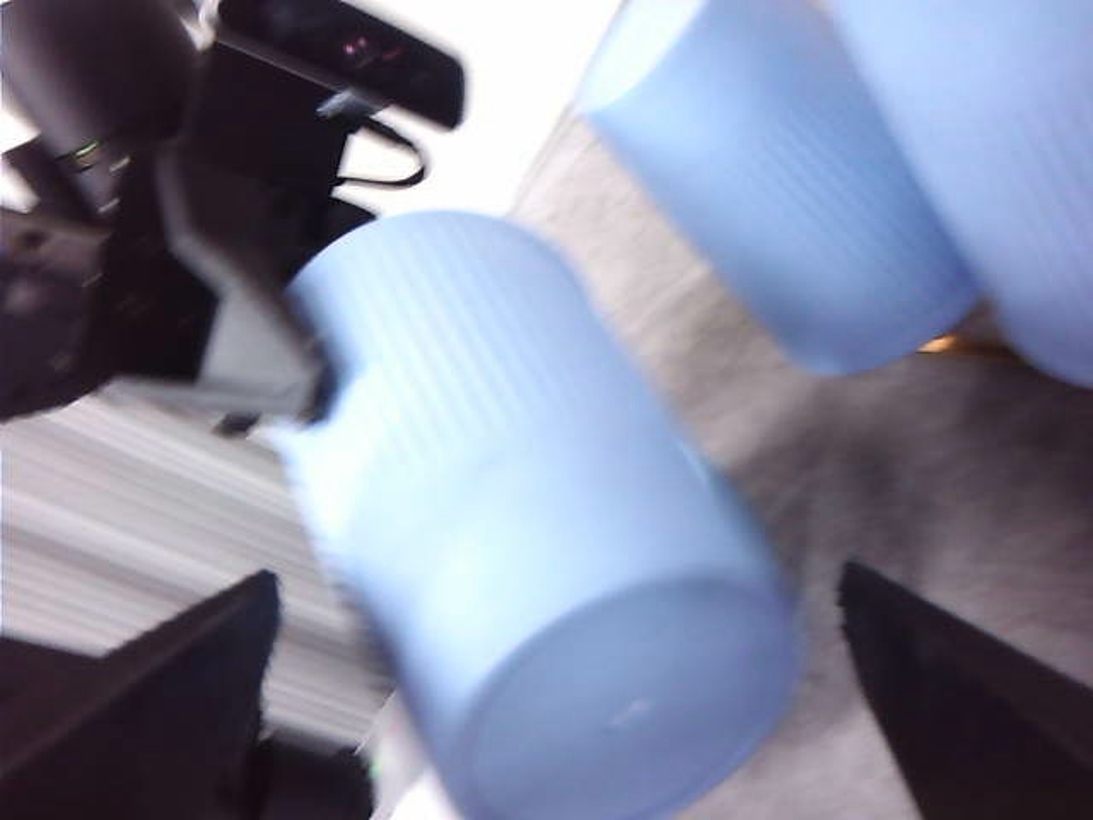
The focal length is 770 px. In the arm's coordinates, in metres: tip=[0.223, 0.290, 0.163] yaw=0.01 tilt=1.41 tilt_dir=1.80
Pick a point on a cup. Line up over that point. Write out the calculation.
Cup: at (531, 549)
Spot straight below the gripper: (589, 604)
Error right in the image: about -0.004 m
Error up in the image: about 0.010 m
Image right, in the arm's axes = (cos(yaw), sin(yaw)) = (cos(0.01), sin(0.01)) = (1.000, 0.010)
Image up, in the arm's axes = (-sin(yaw), cos(yaw)) = (-0.010, 1.000)
Move = error right * image right + error up * image up = -0.004 * (1.000, 0.010) + 0.010 * (-0.010, 1.000) = (-0.004, 0.010) m
Target = tip + move = (0.223, 0.290) + (-0.004, 0.010) = (0.219, 0.300) m
Distance to move = sqrt((-0.004)^2 + 0.010^2) = 0.011 m
Lined up before moving (within 0.02 m)? 0.011 < 0.02, so yes
